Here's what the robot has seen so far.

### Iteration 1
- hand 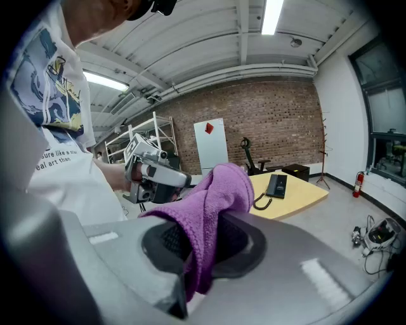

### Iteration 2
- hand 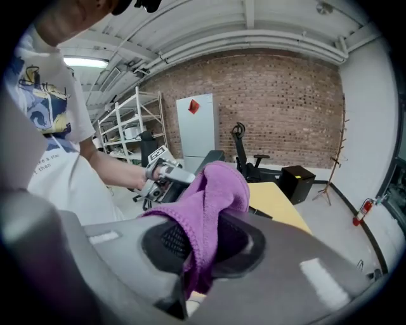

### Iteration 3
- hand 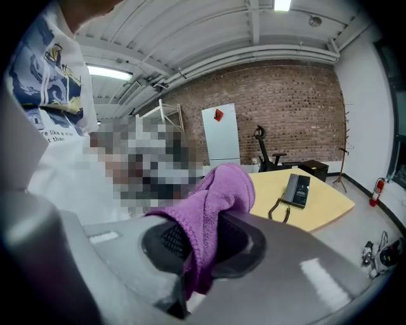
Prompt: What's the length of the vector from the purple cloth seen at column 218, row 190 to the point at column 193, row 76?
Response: 2.36m

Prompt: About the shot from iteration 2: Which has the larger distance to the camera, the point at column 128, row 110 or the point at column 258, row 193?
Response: The point at column 128, row 110

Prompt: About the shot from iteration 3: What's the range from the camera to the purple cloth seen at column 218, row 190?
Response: 0.10m

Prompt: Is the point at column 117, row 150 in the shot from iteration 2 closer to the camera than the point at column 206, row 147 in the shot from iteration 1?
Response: No

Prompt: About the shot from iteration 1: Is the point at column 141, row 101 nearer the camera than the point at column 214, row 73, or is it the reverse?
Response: The point at column 214, row 73

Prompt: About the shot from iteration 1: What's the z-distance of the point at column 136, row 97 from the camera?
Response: 1.72m

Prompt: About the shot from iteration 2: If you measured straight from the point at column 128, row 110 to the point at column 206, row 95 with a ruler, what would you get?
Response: 2.57m

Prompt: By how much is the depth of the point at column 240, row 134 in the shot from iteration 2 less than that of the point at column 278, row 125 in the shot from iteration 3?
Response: 0.52m

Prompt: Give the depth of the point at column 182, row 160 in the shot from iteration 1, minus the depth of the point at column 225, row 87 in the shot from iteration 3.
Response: 0.82m

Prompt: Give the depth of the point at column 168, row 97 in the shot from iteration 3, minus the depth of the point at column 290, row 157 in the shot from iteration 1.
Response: 0.43m

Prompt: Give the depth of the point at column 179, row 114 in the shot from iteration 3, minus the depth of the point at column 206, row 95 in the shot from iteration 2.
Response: 1.07m

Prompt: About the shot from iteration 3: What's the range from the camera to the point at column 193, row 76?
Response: 1.62m

